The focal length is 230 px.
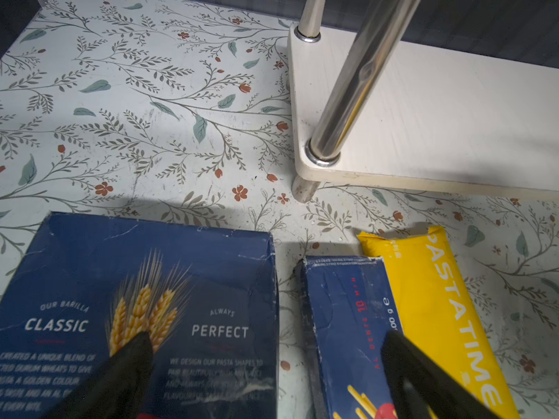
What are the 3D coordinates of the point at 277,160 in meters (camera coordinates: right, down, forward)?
(-0.003, -0.052, 0.268)

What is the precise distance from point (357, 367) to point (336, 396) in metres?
0.022

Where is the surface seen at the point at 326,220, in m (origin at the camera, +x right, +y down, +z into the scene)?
(0.047, 0.011, 0.247)

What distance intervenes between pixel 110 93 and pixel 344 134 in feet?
0.889

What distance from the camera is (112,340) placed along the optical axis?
0.368 feet

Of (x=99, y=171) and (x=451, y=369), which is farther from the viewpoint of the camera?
(x=99, y=171)

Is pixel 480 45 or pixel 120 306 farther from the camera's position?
pixel 480 45

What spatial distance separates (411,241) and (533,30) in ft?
1.835

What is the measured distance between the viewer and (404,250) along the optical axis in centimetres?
22.1

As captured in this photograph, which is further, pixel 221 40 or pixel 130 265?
pixel 221 40

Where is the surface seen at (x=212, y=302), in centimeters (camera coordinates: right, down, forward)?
(-3.8, 4.9, 13.0)

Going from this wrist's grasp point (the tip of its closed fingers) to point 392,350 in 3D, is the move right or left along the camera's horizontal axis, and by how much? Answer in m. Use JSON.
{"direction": "right", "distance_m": 0.048}

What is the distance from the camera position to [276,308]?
136 mm

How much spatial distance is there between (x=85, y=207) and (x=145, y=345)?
178mm

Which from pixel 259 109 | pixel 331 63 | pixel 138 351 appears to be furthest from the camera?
pixel 259 109

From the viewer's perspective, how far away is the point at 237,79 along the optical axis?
0.314 m

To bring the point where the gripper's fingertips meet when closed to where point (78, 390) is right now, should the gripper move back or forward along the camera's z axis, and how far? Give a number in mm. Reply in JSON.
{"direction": "back", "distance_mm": 33}

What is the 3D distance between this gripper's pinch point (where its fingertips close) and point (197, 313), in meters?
0.050

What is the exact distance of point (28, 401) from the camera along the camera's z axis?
9.5 centimetres

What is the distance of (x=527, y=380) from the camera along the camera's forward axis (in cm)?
21.2

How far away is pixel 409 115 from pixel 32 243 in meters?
0.311

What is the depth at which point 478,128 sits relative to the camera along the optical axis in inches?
9.96

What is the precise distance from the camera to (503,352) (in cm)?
21.9

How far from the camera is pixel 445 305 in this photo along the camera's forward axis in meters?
0.200

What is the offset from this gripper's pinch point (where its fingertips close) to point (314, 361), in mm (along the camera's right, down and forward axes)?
(30, 49, 74)

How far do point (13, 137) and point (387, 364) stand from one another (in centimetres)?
35.1

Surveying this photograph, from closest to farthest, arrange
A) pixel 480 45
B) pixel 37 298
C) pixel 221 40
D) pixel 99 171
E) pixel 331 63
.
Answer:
pixel 37 298 → pixel 99 171 → pixel 331 63 → pixel 221 40 → pixel 480 45
